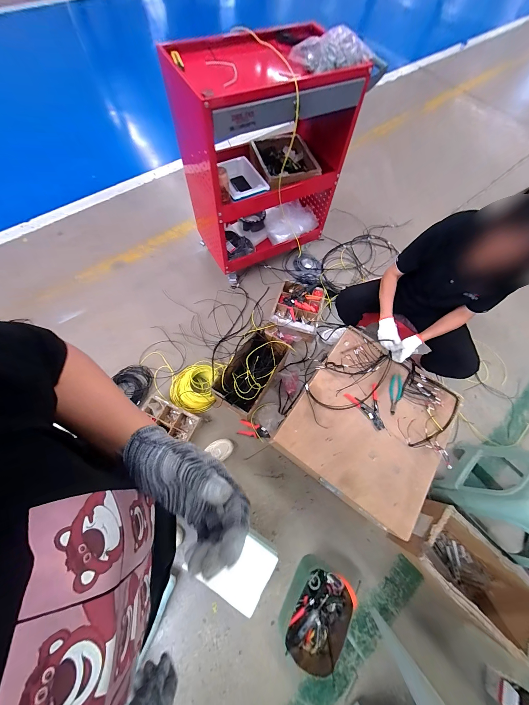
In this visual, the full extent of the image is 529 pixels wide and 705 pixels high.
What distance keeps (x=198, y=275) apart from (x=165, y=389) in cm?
74.9

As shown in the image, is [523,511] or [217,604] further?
[217,604]

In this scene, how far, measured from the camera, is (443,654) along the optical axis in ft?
3.564

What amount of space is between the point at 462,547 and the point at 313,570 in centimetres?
68.7

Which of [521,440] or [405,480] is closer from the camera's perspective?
[405,480]

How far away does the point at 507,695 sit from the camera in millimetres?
947

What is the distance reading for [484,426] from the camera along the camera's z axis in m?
1.352

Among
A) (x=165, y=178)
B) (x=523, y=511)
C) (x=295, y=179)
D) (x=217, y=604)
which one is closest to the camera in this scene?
(x=523, y=511)

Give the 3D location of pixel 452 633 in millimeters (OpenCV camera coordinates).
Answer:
(810, 1212, 1090)

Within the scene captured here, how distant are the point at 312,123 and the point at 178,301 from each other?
1.155 meters

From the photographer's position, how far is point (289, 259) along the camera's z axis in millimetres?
1734

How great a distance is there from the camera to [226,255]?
4.771 feet

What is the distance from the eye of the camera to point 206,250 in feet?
5.557

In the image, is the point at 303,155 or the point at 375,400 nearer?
the point at 375,400

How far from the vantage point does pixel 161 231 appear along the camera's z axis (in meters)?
1.893

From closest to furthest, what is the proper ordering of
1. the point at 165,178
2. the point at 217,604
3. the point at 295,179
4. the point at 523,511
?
the point at 523,511, the point at 217,604, the point at 295,179, the point at 165,178

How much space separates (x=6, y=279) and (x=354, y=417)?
201.7 centimetres

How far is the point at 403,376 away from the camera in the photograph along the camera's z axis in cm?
115.0

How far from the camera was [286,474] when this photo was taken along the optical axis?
4.060ft

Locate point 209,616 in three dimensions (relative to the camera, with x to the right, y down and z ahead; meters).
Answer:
(-0.221, 1.055, 1.008)

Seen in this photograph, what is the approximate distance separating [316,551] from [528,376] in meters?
1.562

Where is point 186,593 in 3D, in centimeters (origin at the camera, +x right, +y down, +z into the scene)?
(-31.3, 97.0, 101.5)

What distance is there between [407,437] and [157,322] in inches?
56.29
